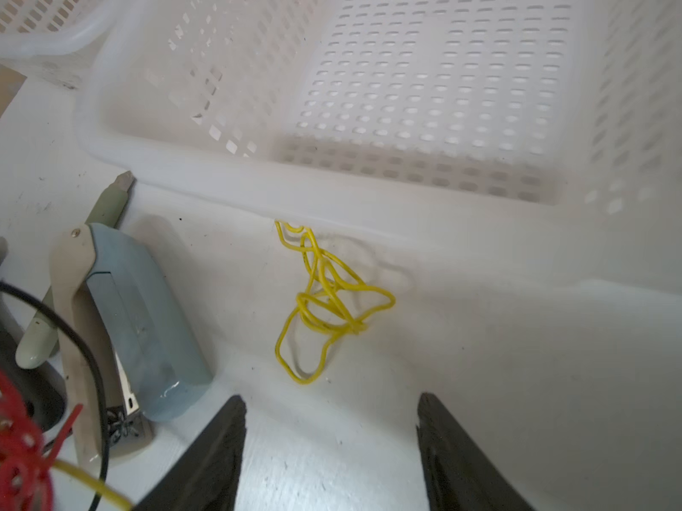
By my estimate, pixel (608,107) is 5.8 in from the camera.
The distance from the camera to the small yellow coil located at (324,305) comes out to 7.1 in.
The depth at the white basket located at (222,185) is 3.6 in.
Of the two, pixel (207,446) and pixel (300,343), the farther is pixel (300,343).
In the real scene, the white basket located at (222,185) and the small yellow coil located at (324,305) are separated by 4.1 in, point to point.
